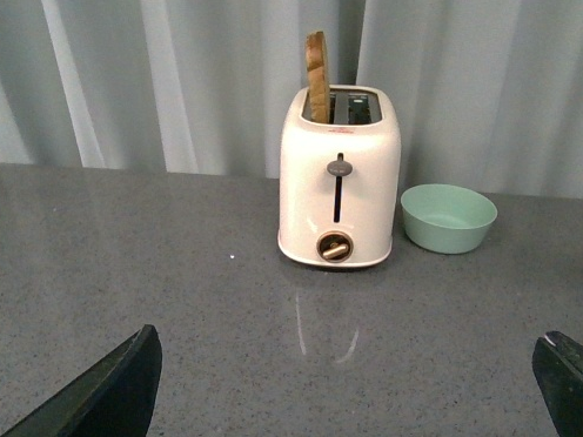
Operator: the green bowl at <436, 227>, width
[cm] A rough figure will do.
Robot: ~11 centimeters
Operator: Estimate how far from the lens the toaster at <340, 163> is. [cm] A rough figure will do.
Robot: ~45 centimeters
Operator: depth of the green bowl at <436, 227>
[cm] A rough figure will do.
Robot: ~55 centimeters
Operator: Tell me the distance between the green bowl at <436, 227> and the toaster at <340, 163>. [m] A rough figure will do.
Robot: ~0.17 meters
